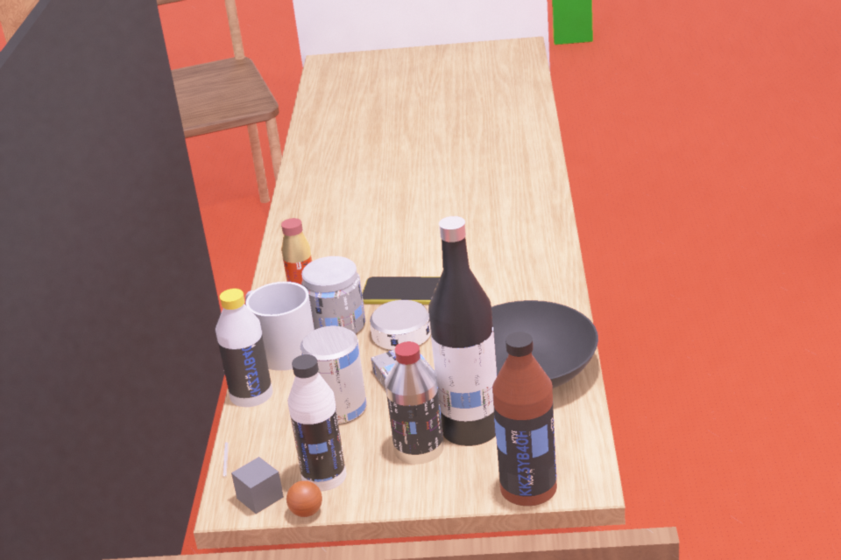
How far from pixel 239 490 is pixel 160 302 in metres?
1.11

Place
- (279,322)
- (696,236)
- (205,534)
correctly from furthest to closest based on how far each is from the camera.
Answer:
(696,236), (279,322), (205,534)

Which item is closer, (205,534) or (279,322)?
(205,534)

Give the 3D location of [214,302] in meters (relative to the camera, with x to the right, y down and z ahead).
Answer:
(-0.491, 0.053, 3.108)

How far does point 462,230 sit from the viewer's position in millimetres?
1504

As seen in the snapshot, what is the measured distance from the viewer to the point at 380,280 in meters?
1.98

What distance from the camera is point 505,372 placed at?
1.46 m

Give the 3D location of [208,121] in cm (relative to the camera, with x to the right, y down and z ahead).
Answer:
(-53.9, -40.5, 332.5)

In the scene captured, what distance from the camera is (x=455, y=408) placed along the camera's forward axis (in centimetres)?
160.8

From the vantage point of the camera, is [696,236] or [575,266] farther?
[696,236]

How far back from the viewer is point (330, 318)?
183.7 cm

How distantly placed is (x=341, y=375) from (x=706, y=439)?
136.3cm

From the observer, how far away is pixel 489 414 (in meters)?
1.62

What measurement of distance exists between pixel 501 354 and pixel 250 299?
0.36m

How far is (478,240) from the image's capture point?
206.7cm

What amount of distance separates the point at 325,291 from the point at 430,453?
321 mm

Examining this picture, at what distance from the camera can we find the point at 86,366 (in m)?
2.13
